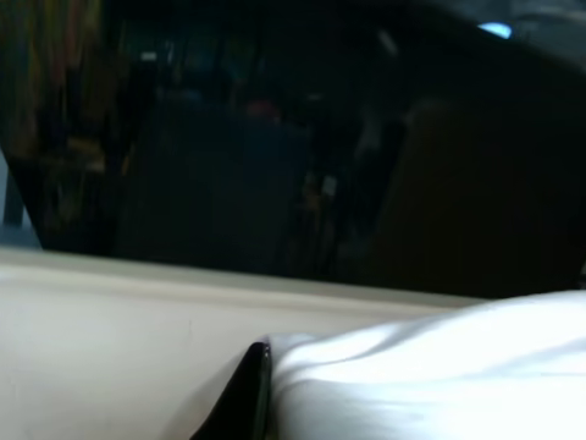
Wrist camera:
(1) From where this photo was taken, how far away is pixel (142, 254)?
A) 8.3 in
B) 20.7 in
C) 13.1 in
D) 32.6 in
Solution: B)
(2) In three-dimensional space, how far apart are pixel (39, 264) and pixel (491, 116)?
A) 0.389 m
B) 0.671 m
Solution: B)
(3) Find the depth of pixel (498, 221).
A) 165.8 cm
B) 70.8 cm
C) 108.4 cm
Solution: B)
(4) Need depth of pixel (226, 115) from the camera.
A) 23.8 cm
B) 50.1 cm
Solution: B)
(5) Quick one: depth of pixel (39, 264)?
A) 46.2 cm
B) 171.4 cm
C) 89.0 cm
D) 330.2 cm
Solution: A)
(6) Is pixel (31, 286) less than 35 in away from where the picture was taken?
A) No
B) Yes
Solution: B)
